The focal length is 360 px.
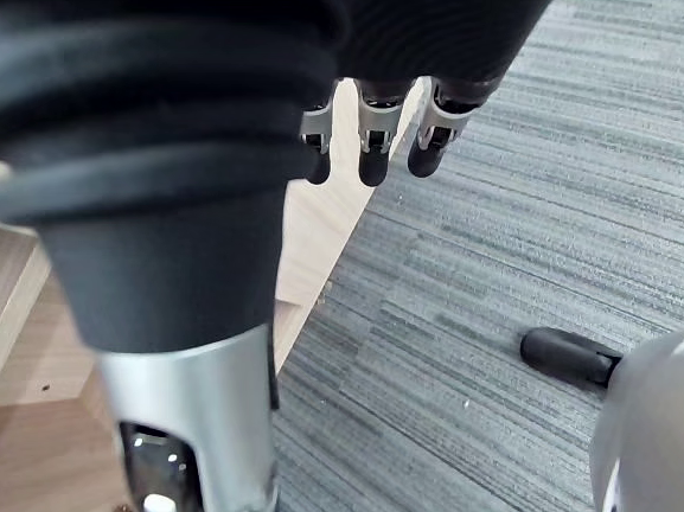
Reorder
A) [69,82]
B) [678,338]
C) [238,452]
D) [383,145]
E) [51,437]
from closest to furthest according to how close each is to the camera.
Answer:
[69,82]
[238,452]
[383,145]
[678,338]
[51,437]

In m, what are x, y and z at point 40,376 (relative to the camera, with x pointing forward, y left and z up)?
(0.581, 0.520, -0.208)

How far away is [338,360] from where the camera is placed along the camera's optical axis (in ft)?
2.079

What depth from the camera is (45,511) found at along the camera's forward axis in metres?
0.437

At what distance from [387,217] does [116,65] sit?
0.640 m

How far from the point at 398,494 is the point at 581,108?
0.680 metres

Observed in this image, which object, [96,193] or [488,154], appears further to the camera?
[488,154]

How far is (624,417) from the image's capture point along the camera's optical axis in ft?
0.718

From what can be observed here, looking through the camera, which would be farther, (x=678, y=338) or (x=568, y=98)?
(x=568, y=98)

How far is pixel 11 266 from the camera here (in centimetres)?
25.0

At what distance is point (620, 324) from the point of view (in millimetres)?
527

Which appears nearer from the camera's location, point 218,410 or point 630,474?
point 218,410

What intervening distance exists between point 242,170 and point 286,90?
13 mm

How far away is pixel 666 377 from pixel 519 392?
37.1 centimetres

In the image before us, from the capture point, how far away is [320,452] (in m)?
0.605

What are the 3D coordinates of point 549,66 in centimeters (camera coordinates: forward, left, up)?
(63.7, -35.2, 32.2)

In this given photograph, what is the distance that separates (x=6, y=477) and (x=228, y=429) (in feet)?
2.119

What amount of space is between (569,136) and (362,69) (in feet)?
2.167

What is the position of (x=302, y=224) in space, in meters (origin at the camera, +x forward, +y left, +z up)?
(0.497, 0.055, 0.044)

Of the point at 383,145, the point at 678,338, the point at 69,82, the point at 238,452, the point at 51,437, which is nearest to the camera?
the point at 69,82

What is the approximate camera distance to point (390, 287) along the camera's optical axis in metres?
0.637

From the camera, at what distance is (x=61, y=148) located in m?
0.045

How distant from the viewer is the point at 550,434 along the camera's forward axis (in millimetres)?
519
